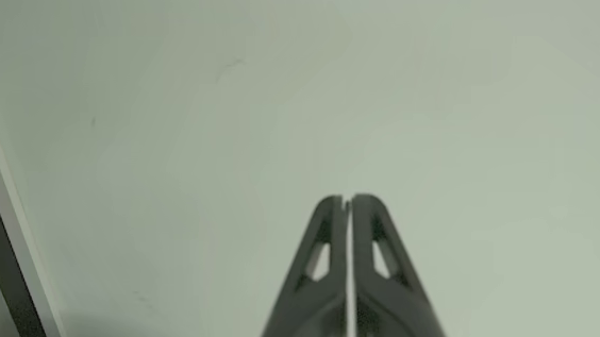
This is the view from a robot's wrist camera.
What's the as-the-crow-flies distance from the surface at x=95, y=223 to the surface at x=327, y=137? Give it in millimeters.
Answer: They're about 345 mm apart.
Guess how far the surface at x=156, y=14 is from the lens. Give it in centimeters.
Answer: Around 58.2 cm.
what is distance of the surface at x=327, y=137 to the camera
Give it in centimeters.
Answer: It's roughly 63.7 cm from the lens.
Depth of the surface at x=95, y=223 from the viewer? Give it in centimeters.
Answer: Close to 72.7 cm.
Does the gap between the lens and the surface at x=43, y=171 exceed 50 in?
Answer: no
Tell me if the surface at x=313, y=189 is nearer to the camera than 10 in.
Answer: no
